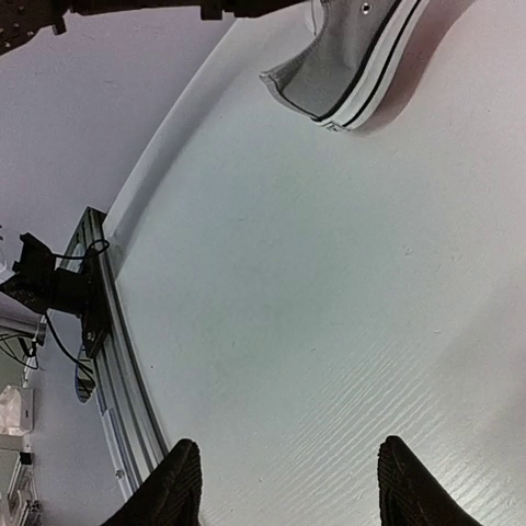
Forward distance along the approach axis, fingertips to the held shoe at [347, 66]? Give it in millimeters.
About 205 millimeters.
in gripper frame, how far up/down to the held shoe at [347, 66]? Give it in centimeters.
Shift 10.5 centimeters up.
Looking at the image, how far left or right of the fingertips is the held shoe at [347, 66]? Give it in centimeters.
Approximately 3.7 centimeters right.
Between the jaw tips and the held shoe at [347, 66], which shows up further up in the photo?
In the photo, the held shoe at [347, 66] appears further up.
